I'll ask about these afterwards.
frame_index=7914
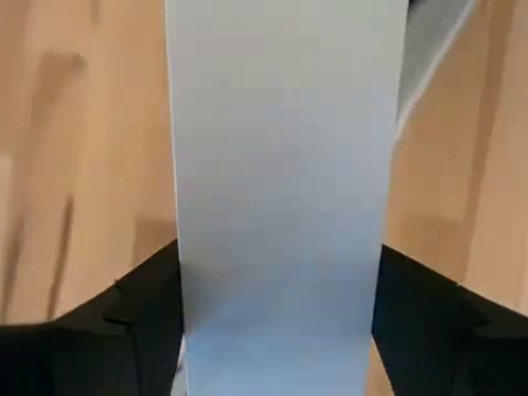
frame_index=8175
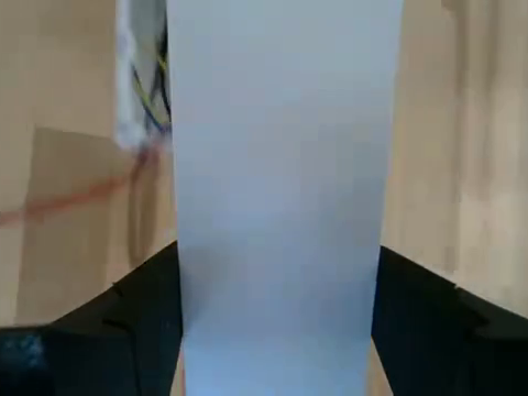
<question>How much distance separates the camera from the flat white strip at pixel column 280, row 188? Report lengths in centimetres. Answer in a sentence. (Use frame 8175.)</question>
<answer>Its depth is about 8.7 cm.</answer>
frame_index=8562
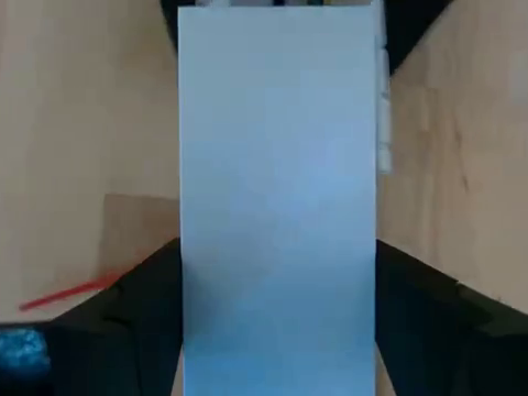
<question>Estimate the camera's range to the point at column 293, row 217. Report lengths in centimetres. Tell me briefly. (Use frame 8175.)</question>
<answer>Roughly 8.8 cm from the viewpoint.</answer>
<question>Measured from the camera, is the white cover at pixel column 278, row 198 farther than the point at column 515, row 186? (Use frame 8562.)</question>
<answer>no</answer>
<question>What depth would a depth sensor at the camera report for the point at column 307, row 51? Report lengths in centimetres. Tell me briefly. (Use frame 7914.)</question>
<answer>Estimated at 8.1 cm.</answer>
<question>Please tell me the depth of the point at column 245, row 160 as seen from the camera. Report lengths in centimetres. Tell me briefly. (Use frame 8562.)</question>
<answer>About 8.7 cm from the camera.</answer>
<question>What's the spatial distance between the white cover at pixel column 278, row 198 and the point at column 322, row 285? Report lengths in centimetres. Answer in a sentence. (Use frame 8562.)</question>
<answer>My estimate is 2.4 cm.</answer>
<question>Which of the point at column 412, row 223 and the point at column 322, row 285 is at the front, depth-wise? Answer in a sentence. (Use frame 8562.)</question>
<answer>That would be the point at column 322, row 285.</answer>
